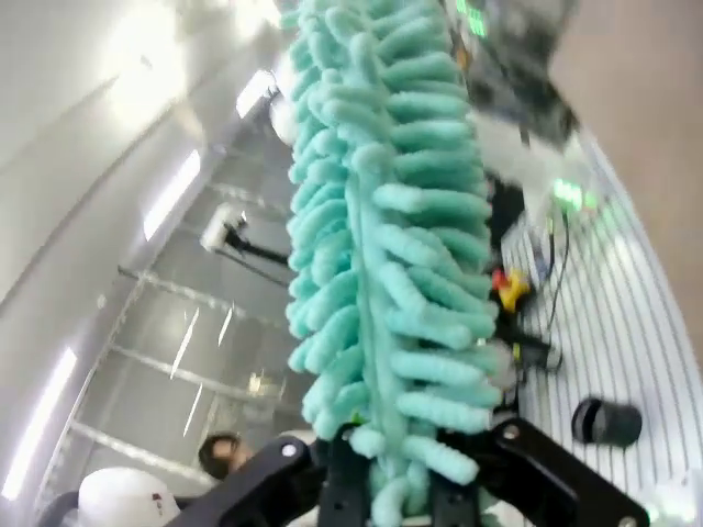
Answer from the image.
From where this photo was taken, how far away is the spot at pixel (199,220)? The depth is 328.1 cm.
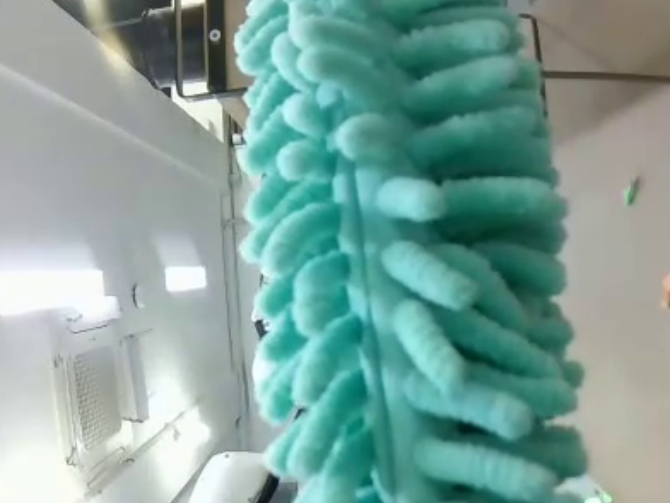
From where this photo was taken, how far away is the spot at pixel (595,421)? The depth is 67.7 cm.
